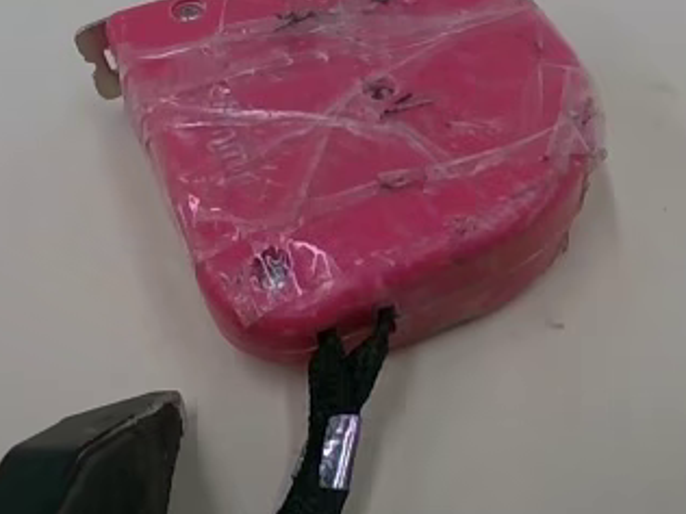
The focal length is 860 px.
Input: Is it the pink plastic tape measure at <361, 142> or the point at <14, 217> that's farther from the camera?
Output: The point at <14, 217>.
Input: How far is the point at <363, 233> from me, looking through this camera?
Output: 97 millimetres.
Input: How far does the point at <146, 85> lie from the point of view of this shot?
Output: 116 millimetres.
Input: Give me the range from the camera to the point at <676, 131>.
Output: 124 millimetres.
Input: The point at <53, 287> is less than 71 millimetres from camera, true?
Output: No.
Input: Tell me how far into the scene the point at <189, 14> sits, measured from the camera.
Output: 123 millimetres.
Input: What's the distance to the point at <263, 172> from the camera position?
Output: 103 millimetres.
